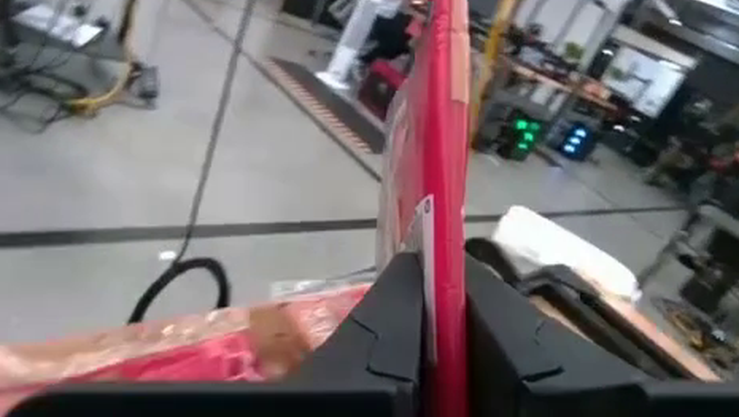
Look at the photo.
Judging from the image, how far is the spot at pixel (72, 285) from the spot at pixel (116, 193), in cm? 51.0 centimetres
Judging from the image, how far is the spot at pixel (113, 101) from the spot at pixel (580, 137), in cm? 443.6 centimetres
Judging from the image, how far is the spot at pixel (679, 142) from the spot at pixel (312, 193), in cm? 423.0 centimetres
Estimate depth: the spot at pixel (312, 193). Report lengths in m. 2.529 metres
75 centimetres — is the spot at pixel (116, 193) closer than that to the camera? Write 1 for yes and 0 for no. 0
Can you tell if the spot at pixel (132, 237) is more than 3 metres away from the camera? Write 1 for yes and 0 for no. 0
